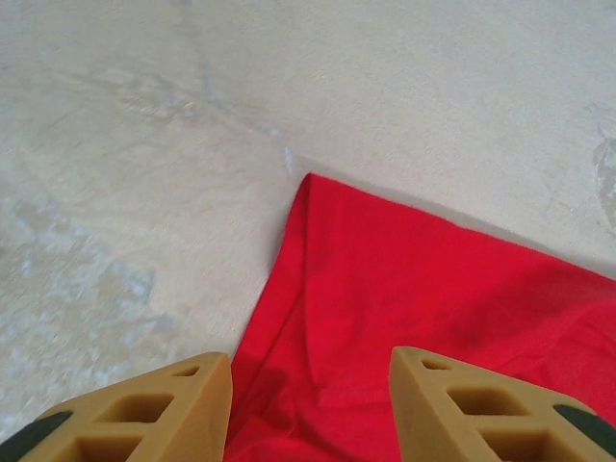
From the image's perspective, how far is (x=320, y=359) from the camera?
0.19 metres

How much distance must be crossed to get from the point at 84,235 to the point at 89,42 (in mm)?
98

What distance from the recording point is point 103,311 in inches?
6.96

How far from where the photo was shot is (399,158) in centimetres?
22.3

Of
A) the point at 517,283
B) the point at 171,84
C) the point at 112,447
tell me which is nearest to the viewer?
the point at 112,447

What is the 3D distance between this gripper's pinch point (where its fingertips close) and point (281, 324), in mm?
100

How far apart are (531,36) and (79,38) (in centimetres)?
28.3

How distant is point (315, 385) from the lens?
0.19 metres

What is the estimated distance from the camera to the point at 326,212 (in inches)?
7.73

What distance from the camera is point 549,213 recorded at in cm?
24.4

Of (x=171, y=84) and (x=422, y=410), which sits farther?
(x=171, y=84)

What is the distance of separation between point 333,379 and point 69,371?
125 mm

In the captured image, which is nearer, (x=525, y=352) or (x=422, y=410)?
(x=422, y=410)

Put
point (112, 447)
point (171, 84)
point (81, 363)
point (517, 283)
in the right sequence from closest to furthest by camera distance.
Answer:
1. point (112, 447)
2. point (81, 363)
3. point (171, 84)
4. point (517, 283)

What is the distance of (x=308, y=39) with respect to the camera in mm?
217

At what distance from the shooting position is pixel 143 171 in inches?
7.40

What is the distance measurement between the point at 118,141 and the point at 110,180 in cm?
2.1

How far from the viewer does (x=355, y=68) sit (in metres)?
0.22

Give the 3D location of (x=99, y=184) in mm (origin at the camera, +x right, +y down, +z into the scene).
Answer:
(-100, -22, 182)

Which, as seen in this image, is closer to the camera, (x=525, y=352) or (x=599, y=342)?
(x=525, y=352)

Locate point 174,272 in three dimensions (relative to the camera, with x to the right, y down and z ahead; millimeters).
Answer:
(-64, 22, 186)

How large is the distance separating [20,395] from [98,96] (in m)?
0.14

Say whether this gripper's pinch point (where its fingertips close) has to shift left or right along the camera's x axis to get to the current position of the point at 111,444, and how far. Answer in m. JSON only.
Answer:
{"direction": "left", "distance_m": 0.032}

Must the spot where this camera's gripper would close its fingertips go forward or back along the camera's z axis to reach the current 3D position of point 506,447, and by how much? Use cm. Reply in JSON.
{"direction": "back", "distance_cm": 3.4}

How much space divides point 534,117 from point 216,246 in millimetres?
225

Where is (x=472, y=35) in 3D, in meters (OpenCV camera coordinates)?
(0.111, -0.128, 0.246)

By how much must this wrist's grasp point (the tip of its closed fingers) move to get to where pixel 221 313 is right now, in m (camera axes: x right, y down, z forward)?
(-0.042, 0.008, 0.095)
